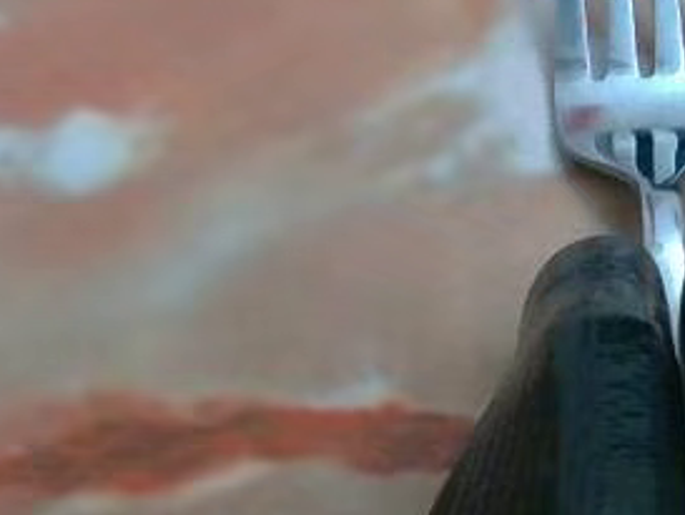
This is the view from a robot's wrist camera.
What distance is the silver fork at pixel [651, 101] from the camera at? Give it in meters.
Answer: 0.127 m
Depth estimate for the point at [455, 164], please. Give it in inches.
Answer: 5.0 in
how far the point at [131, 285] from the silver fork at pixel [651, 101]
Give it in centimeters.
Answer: 6.8 cm
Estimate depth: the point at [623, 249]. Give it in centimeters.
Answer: 10.7 cm
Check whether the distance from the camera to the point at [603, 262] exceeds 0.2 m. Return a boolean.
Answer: false
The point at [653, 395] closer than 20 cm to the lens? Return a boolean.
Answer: true
